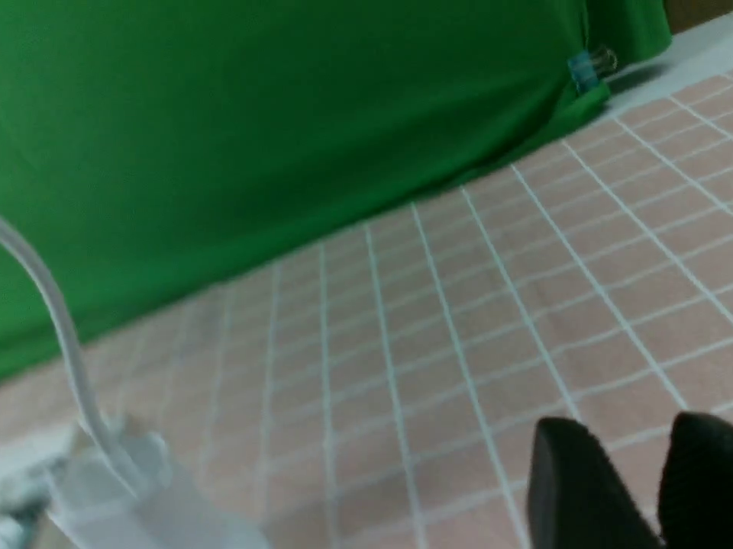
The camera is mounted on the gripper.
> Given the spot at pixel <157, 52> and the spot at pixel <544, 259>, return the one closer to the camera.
The spot at pixel <544, 259>.
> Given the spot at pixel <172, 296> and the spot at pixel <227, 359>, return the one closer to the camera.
The spot at pixel <227, 359>.
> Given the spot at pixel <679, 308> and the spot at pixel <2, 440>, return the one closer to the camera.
The spot at pixel <679, 308>.
